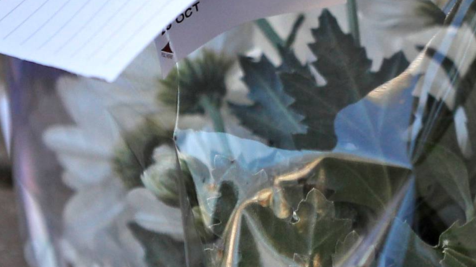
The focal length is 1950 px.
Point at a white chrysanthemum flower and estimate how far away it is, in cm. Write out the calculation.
Pixel: (104, 144)
Edges: (74, 244), (147, 48)
Span in the image = √((147 − 74)² + (244 − 48)²) = 209 px
Physical span ≈ 6.3 cm
Depth = focal length × physical span ÷ span in the image = 1950 × 6.3 ÷ 209 = 58.8 cm
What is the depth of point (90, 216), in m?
0.60
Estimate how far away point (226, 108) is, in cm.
55.4
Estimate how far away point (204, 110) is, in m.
0.55
